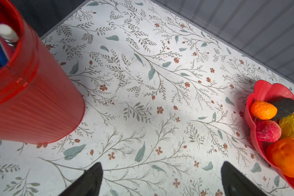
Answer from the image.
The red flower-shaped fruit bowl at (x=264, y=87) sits 38.9 cm from the gripper's fingertips.
